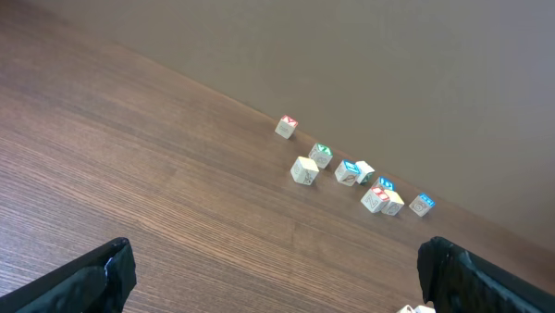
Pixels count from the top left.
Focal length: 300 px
> What's the approach distance from the fingertips to the airplane cube at pixel (348,170)?
(A) 0.380 meters (B) 0.729 meters (C) 1.398 meters (D) 0.198 meters
(A) 0.380 meters
> Test item: indicate whether the airplane cube at pixel (348,170) is located left or right of the gripper.
(A) left (B) right
(B) right
> Is the animal cube at pixel (304,169) still farther away than 0.14 meters along the line the tool tip is pointing?
(A) Yes (B) No
(A) Yes
